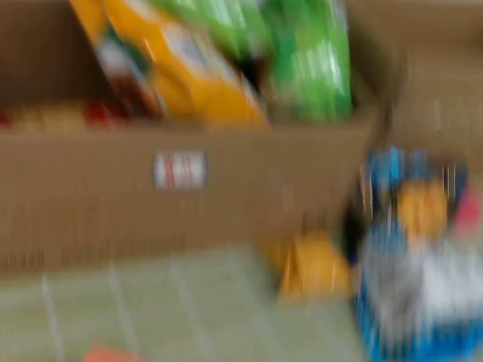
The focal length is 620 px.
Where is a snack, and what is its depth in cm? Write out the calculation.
Position in the image: (163, 68)
Opposite edges: (126, 106), (175, 20)
Size in pixels = sqrt((175 - 126)**2 + (106 - 20)**2) = 99 px
True size ~ 6.9 cm
Depth = focal length * true size / size in pixels = 620 * 6.9 / 99 = 43.2 cm
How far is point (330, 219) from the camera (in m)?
0.565
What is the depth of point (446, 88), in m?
0.560
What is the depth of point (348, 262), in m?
0.556
